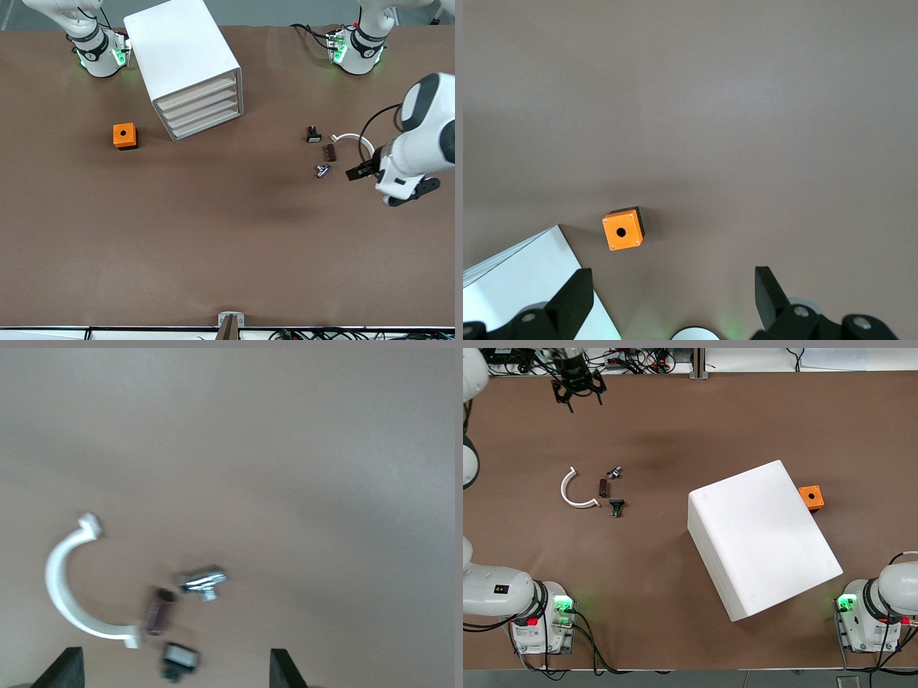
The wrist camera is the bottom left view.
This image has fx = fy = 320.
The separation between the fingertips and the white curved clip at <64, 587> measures 33.9 centimeters.
